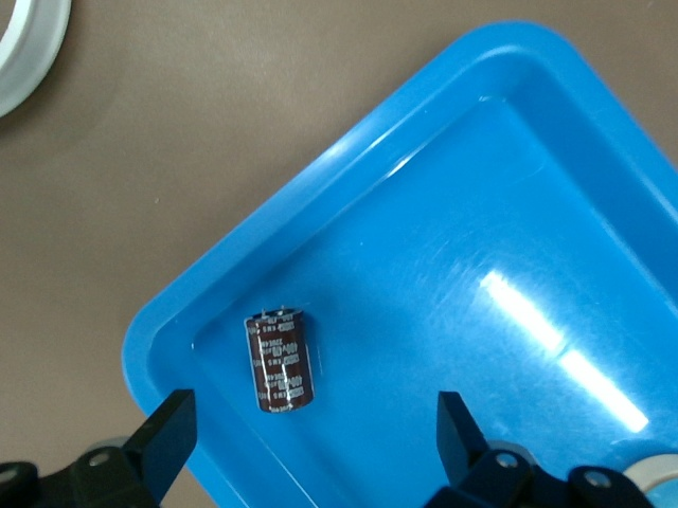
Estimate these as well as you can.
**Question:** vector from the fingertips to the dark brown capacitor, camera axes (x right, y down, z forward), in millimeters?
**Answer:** (-20, -18, 31)

